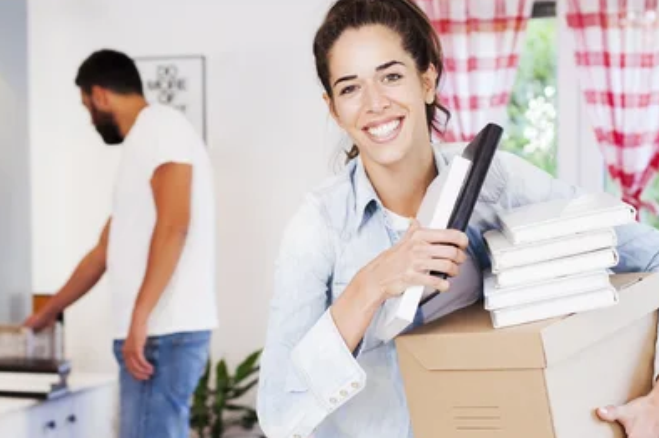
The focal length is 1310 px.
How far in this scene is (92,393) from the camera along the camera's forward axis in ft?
13.7

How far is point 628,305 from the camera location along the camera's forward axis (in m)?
1.55

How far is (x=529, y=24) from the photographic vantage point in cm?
450

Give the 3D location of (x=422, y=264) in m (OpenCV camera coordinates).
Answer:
(0.10, 0.05, 1.42)

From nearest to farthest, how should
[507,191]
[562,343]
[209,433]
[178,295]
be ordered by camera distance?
[562,343] < [507,191] < [178,295] < [209,433]

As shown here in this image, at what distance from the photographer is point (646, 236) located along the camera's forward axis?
1.74 m

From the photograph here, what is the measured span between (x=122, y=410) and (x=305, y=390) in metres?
2.22

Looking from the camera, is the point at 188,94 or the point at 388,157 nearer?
the point at 388,157

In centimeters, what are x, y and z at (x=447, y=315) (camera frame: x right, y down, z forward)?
(14, 12, 161)

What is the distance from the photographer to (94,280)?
4206 millimetres

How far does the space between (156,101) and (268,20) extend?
50cm

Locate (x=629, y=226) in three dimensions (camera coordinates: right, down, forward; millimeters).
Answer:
(397, 10, 1750)

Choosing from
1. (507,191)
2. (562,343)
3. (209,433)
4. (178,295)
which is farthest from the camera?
(209,433)

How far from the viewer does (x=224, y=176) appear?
4.65 metres

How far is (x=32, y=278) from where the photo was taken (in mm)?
4805

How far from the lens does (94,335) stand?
15.8 feet

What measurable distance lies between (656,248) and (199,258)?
2127mm

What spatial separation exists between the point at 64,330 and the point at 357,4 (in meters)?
3.37

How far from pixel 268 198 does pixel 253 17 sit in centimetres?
64

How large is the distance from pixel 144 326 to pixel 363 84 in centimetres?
205

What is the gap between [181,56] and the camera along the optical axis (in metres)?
4.69

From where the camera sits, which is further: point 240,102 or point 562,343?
point 240,102

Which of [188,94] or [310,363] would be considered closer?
[310,363]
